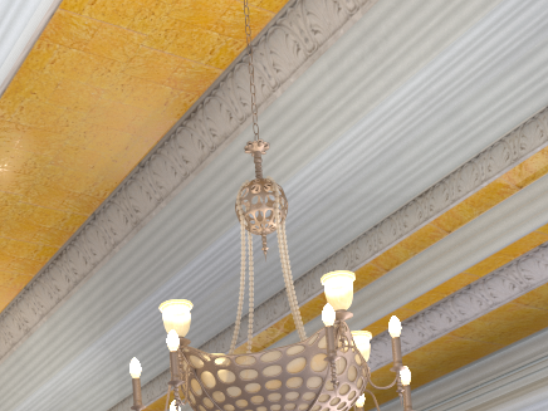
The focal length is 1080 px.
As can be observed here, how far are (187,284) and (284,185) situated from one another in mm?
1171

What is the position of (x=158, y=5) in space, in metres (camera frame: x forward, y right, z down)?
(5.17, -0.51, -0.82)

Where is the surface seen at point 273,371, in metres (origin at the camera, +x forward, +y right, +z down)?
(3.67, 0.00, 0.53)

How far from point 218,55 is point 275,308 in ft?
4.72

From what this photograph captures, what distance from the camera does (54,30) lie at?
17.1ft

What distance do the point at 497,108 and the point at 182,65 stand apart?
149 cm

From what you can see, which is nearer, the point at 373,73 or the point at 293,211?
the point at 373,73

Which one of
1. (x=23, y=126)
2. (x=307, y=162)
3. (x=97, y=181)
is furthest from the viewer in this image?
(x=97, y=181)

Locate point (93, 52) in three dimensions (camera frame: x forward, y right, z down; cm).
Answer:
(538, -83, -67)

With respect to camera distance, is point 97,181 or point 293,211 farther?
point 97,181

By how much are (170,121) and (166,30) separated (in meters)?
0.71

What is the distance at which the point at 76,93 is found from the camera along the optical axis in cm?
564

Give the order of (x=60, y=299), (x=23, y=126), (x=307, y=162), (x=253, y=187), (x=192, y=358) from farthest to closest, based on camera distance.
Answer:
(x=60, y=299)
(x=23, y=126)
(x=307, y=162)
(x=253, y=187)
(x=192, y=358)

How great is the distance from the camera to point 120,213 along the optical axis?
6499 mm

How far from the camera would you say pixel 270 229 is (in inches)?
167

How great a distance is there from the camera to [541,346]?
587cm

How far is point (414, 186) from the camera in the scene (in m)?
5.43

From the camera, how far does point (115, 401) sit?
7.73 metres

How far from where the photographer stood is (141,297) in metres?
6.65

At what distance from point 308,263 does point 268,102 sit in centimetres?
95

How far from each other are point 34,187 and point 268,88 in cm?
164

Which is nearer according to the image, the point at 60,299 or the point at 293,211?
the point at 293,211

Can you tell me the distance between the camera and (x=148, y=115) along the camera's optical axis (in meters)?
5.87
